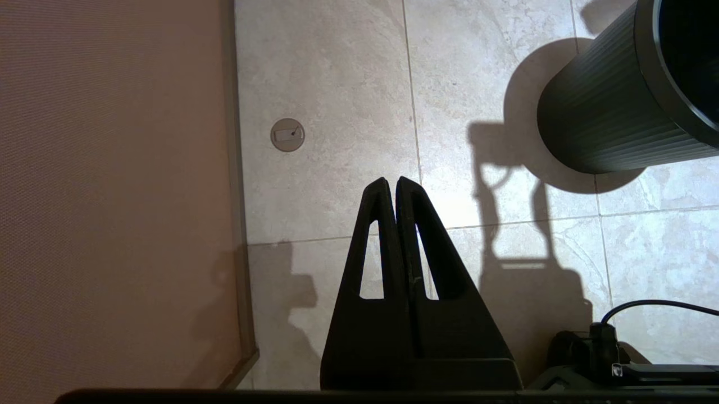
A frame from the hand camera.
sensor-to-pixel 513,223 distance ... 633 mm
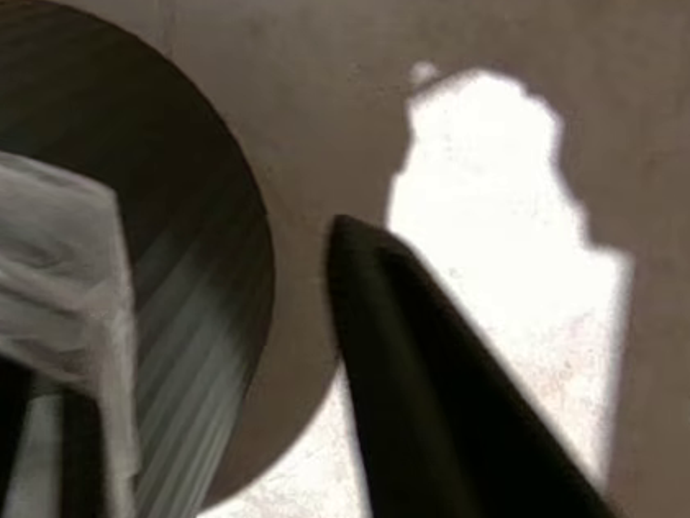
sensor-to-pixel 522,251 distance ... 364 mm
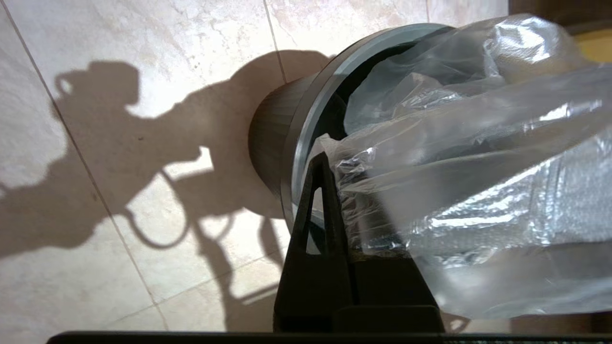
sensor-to-pixel 255,210 distance ... 541 mm
